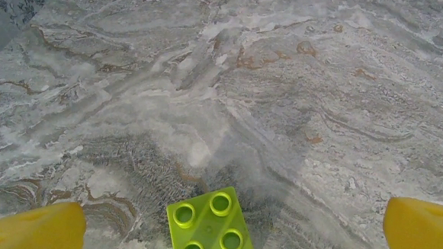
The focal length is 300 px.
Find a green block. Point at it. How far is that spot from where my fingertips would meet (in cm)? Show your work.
Where the fingertips would meet: at (231, 217), depth ≈ 9.3 cm
Green block: at (210, 235), depth ≈ 12.4 cm
Forward = object depth - fingertip depth = 12.4 - 9.3 = 3.1 cm
Right of the fingertips ≈ -0.8 cm
Down from the fingertips ≈ 1.9 cm
Straight-line distance = √(forward² + right² + down²) = √(3.1² + (-0.8)² + 1.9²) = 3.7 cm
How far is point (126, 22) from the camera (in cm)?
25.2
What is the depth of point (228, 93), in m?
0.196
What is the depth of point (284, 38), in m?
0.226
